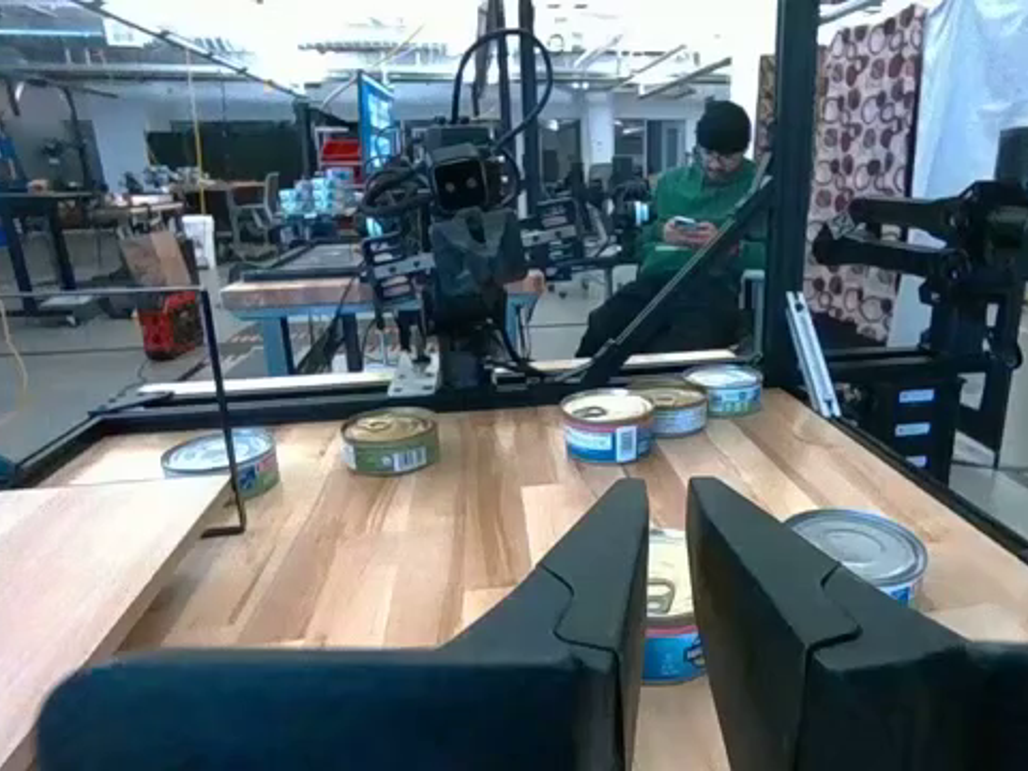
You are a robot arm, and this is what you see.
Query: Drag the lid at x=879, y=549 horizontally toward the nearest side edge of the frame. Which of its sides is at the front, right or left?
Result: right
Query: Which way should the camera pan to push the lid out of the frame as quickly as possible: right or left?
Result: left
